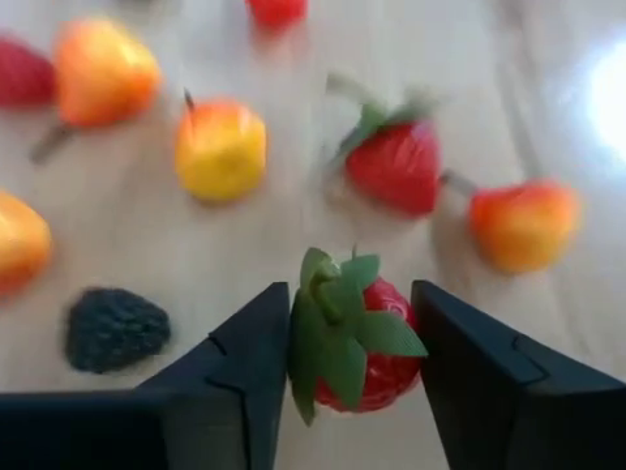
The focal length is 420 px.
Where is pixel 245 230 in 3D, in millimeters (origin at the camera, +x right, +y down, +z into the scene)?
(-22, -2, 142)

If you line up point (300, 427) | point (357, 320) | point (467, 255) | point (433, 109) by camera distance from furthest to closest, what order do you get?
point (433, 109)
point (467, 255)
point (300, 427)
point (357, 320)

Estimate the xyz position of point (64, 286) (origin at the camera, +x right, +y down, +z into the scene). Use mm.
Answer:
(-76, 16, 130)

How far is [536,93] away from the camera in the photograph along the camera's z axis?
0.176 m

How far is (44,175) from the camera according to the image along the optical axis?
14.1 cm

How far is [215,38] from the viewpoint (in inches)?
6.62

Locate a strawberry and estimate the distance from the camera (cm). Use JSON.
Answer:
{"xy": [357, 342], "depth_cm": 8.3}

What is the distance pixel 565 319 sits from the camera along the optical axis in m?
0.143

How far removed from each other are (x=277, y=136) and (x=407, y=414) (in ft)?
0.338

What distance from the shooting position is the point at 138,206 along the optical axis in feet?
0.463

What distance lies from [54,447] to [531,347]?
6.7cm

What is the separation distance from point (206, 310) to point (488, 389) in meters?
0.089

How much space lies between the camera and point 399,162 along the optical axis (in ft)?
0.423

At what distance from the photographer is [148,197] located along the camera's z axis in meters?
0.142

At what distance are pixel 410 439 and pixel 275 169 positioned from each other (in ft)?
0.318

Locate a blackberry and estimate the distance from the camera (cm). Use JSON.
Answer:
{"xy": [118, 330], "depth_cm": 11.1}

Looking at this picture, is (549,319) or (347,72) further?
(347,72)

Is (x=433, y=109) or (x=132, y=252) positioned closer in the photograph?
(x=132, y=252)

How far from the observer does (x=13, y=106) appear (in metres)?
0.143
